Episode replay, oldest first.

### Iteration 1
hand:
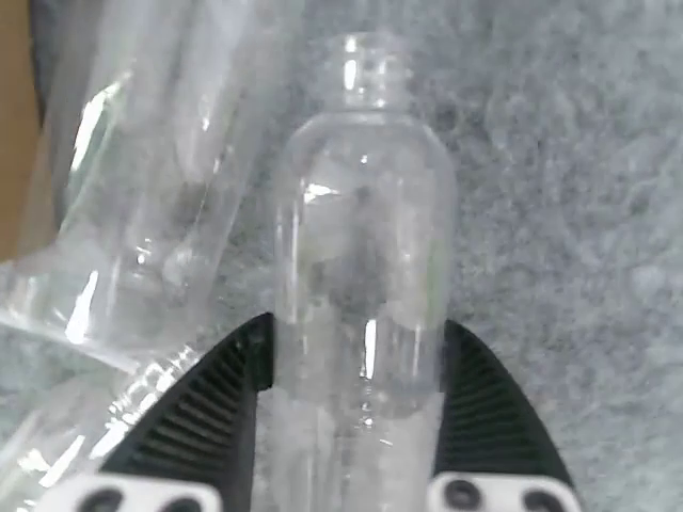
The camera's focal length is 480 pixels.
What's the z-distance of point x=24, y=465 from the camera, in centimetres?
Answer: It's about 15.5 cm away.

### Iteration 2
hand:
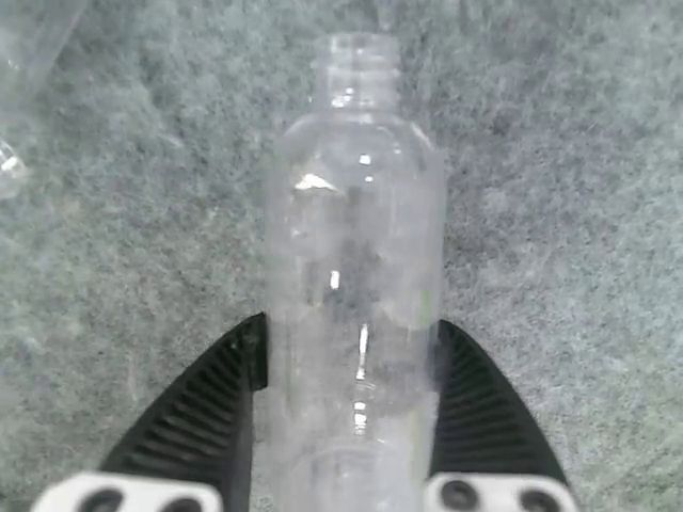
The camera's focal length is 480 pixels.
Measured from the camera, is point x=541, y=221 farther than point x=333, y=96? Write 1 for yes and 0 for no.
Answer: 1

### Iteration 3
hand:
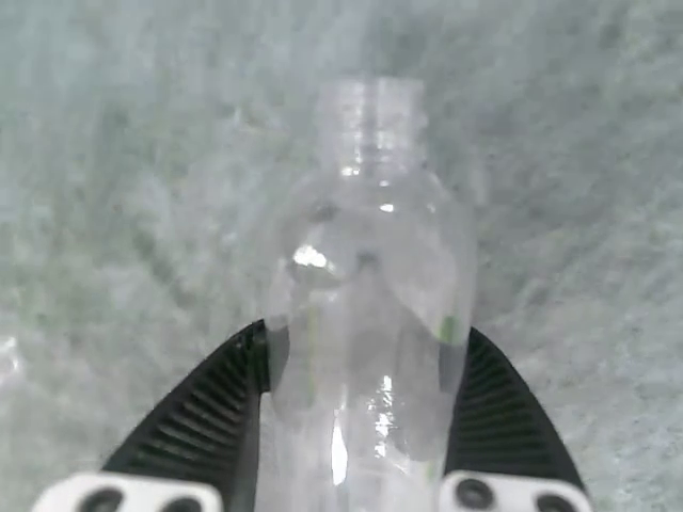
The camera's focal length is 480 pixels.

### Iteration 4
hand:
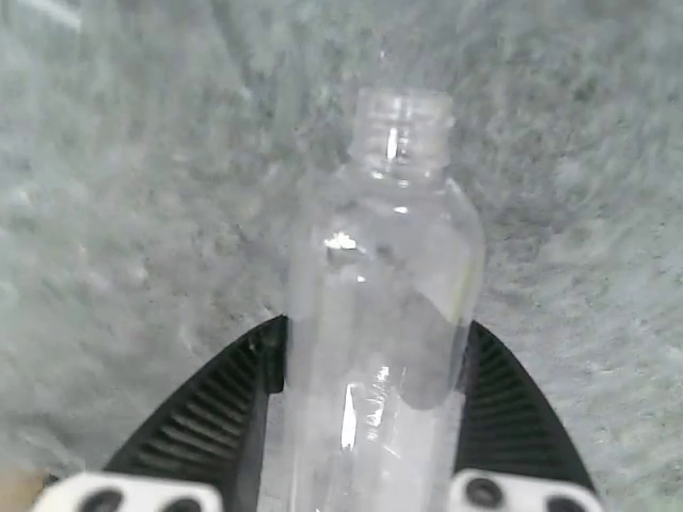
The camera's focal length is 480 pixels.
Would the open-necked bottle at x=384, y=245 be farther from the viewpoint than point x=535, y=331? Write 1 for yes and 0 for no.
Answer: 0
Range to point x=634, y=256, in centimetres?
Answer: It's roughly 15.3 cm from the lens.
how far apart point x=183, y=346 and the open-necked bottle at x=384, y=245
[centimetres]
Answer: My estimate is 7.4 cm.

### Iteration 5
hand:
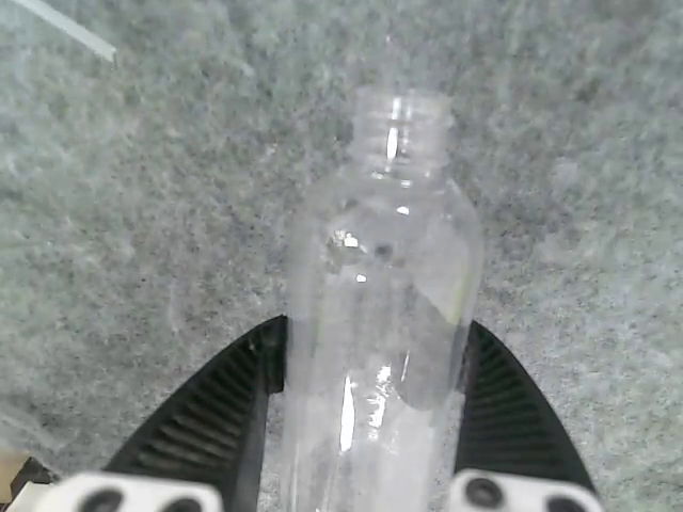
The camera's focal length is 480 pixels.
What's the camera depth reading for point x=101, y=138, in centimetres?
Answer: It's 12.9 cm away.
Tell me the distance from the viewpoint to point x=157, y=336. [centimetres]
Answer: Close to 15.2 cm.
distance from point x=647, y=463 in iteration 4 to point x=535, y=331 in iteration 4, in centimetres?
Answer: That's roughly 8.0 cm.
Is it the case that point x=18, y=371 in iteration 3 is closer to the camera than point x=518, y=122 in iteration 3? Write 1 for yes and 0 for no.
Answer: 0
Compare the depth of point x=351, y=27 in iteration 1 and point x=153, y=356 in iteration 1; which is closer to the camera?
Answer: Point x=351, y=27 in iteration 1 sits closer.
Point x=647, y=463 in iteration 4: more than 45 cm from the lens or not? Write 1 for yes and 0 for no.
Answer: 0
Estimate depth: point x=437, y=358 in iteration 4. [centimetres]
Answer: Depth: 14.0 cm.
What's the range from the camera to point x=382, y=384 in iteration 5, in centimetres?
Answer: It's roughly 14.4 cm from the lens.
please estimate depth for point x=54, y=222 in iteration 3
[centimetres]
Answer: Its depth is about 11.7 cm.
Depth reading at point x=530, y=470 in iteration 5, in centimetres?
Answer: Roughly 8.1 cm from the viewpoint.
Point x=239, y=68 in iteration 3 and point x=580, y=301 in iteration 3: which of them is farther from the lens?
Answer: The farther one is point x=580, y=301 in iteration 3.
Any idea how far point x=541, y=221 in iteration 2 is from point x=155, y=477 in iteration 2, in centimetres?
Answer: My estimate is 13.0 cm.
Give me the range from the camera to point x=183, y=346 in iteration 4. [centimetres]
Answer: The camera is 15.5 cm from point x=183, y=346 in iteration 4.
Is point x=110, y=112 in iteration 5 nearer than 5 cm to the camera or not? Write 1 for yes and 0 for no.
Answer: 0
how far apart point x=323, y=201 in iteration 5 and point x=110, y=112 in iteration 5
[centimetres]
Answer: ~6.0 cm
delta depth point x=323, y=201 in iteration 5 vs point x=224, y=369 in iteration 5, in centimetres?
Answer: I'd say 2.8 cm.
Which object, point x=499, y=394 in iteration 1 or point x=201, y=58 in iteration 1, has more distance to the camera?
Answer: The farther one is point x=201, y=58 in iteration 1.
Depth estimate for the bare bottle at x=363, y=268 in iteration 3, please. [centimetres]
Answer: Maybe 11.1 cm.
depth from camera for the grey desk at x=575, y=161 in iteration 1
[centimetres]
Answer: About 12.9 cm.
